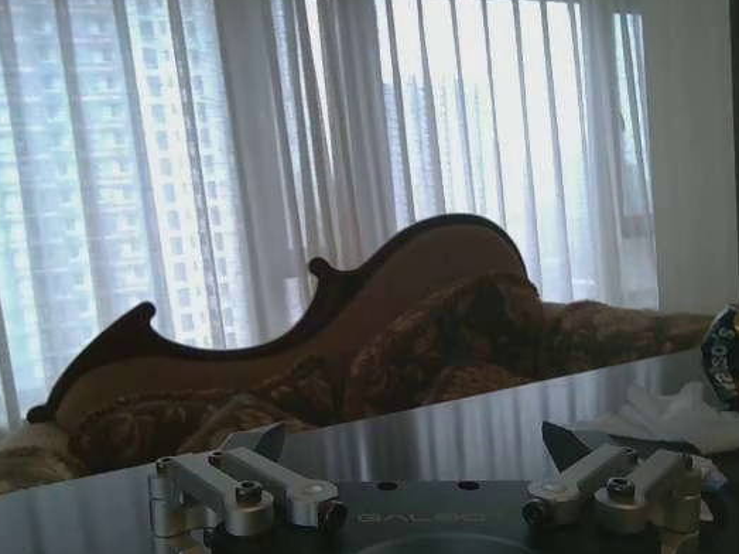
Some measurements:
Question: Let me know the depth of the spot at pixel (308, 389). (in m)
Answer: About 1.61 meters

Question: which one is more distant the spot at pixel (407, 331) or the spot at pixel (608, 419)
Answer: The spot at pixel (407, 331)

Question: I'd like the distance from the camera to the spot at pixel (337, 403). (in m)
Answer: About 1.64 meters

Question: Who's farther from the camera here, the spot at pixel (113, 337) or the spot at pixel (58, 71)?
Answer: The spot at pixel (58, 71)

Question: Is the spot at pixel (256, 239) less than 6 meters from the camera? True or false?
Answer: True

